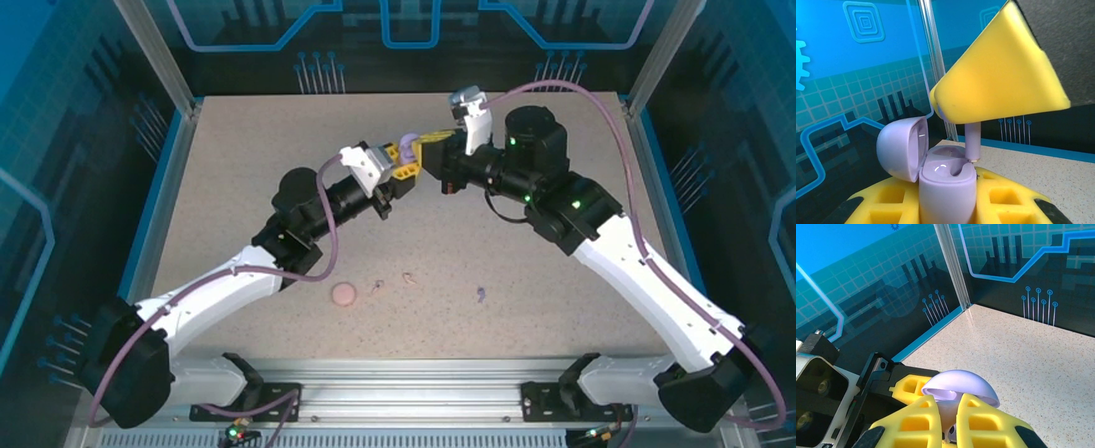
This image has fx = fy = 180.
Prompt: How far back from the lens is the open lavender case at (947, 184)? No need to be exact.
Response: 5 centimetres.

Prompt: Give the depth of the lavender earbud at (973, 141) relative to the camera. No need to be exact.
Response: 8 centimetres.

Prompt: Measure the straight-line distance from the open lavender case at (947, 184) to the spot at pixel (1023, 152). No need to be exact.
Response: 69 centimetres.

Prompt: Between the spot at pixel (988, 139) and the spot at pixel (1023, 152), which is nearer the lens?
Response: The spot at pixel (1023, 152).

